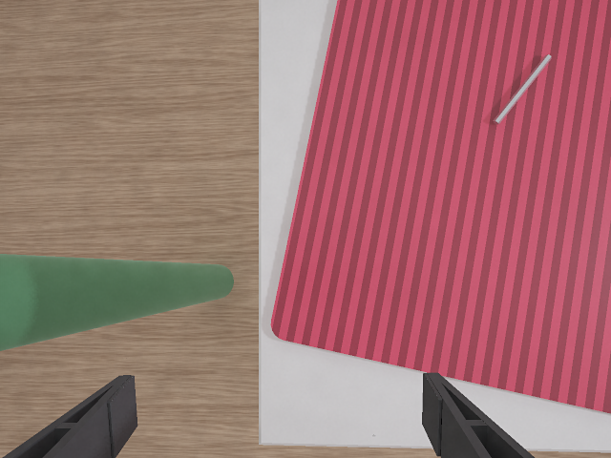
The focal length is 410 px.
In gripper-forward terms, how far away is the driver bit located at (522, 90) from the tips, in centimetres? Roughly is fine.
13 centimetres

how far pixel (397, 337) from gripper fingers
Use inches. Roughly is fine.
5 inches

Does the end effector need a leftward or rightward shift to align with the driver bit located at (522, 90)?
right

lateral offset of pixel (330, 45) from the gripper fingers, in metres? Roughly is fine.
0.02 metres right

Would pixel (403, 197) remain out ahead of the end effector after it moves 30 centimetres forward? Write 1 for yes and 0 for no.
0

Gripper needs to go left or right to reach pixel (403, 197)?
right

